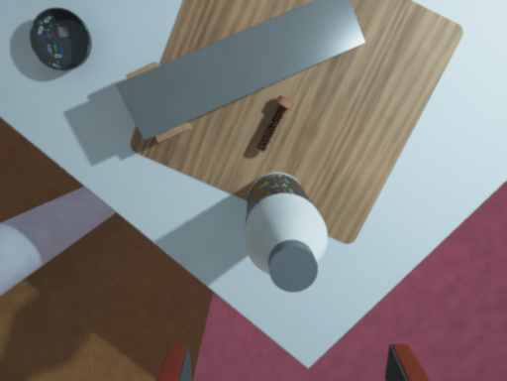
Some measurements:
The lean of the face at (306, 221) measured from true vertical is 27 deg.
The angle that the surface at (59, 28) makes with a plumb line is 90 deg.
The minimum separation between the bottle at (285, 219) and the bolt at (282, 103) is 0.9 inches.
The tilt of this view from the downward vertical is 12 deg.
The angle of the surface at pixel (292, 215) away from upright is 27 deg.
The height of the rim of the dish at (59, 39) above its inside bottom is 0.7 inches.
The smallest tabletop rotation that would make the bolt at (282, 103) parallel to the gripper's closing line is 61 deg.
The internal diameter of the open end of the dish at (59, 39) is 2.2 inches.
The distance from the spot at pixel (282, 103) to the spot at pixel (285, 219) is 6.1 inches.
